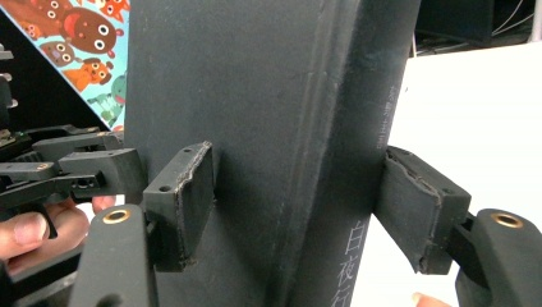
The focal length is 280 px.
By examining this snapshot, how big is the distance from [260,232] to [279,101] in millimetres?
39

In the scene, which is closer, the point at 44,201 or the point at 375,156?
the point at 375,156

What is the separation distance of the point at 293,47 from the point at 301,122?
0.79 inches

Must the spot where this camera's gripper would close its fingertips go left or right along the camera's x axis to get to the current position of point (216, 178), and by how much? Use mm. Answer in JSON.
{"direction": "left", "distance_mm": 28}

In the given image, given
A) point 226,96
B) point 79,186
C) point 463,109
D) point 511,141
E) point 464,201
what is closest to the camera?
point 464,201

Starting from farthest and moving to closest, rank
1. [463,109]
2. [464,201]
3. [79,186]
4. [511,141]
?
[463,109] > [511,141] > [79,186] > [464,201]

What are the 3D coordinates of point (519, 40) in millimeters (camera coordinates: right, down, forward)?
(1275, -578, 1413)

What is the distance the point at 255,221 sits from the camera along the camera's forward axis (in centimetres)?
8.5

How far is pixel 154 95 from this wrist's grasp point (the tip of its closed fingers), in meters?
0.083

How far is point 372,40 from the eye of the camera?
6.8cm

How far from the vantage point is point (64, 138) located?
0.188 meters

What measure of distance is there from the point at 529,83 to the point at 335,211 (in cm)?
30.1

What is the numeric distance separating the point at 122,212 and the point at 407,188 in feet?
0.243

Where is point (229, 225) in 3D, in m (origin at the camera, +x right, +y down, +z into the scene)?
(-0.014, 0.024, 0.094)

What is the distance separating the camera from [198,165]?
0.272 feet

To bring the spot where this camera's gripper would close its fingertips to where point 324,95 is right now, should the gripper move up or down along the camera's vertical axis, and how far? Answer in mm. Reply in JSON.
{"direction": "up", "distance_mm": 21}

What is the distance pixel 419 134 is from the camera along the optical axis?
0.266 metres

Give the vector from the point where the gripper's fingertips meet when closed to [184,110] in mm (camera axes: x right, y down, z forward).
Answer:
(-44, -24, 1)

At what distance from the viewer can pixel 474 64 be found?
0.319m

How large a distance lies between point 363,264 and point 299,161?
151mm

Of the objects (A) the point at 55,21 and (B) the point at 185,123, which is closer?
(B) the point at 185,123

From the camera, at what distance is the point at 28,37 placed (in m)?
0.256

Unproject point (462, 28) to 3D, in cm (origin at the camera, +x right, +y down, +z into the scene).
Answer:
(96.7, -62.8, 138.9)

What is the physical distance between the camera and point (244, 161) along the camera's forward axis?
88 millimetres

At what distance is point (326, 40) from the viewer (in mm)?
68

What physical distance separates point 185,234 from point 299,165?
0.035 m

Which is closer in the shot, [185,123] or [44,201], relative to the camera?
[185,123]
